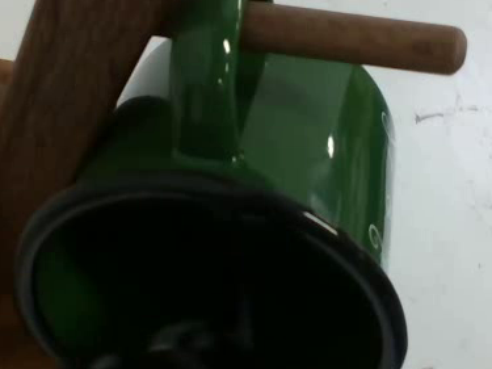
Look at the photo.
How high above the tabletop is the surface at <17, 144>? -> ~91 millimeters
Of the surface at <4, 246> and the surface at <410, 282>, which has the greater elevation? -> The surface at <4, 246>
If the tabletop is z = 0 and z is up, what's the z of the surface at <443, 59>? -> ~168 millimeters
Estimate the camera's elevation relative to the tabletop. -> ~253 millimeters
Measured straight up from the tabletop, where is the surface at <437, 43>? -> ~169 millimeters
